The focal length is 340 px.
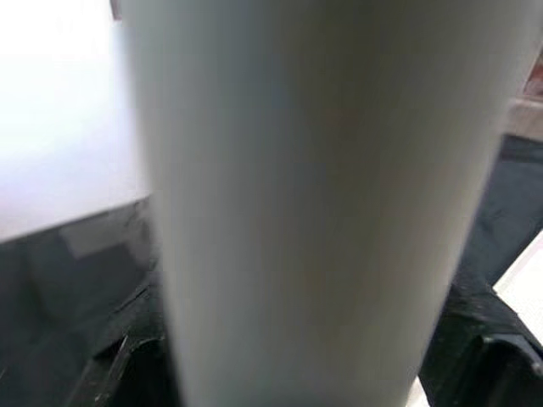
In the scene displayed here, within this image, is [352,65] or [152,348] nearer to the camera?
[352,65]

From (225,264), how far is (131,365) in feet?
0.08

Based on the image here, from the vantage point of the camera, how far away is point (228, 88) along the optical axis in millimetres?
42

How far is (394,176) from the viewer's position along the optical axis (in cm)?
4.6

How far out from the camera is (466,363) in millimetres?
62

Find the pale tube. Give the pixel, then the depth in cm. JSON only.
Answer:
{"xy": [314, 203], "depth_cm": 4.6}

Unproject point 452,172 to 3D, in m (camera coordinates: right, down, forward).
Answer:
(0.028, -0.004, 0.053)

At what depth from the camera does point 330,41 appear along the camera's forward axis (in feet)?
0.12

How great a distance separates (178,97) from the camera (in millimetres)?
46

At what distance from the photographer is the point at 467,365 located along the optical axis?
0.06m

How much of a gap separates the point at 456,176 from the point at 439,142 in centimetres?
1.2

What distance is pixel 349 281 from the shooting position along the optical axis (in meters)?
0.05

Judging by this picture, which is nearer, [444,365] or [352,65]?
[352,65]

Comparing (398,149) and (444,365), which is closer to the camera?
(398,149)

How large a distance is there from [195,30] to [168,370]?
0.06m

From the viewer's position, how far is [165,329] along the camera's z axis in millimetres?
64

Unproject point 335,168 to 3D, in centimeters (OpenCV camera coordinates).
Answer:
(0.8, -0.4, 4.4)
